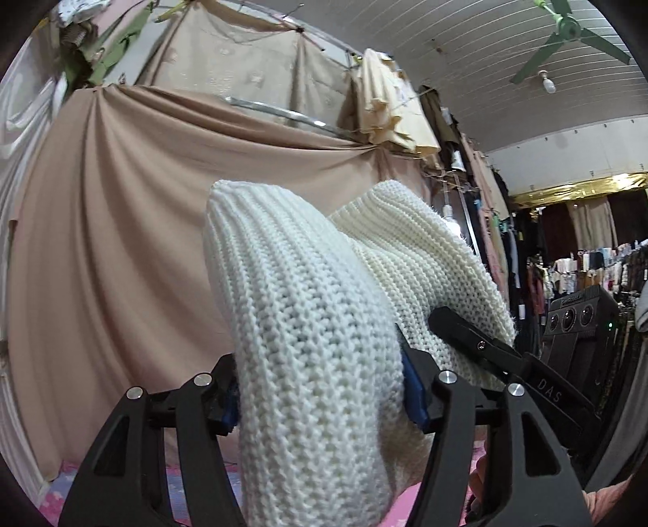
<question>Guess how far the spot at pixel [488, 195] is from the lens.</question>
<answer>Roughly 131.5 cm from the viewpoint.</answer>
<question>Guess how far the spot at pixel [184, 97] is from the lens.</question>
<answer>Roughly 49.2 cm from the viewpoint.</answer>
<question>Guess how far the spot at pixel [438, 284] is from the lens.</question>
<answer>Roughly 14.2 cm from the viewpoint.</answer>
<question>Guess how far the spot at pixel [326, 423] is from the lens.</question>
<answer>Roughly 6.9 cm from the viewpoint.</answer>
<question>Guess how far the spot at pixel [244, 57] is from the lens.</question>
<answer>Roughly 72.8 cm from the viewpoint.</answer>
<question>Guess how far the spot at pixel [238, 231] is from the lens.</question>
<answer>Roughly 10.1 cm from the viewpoint.</answer>
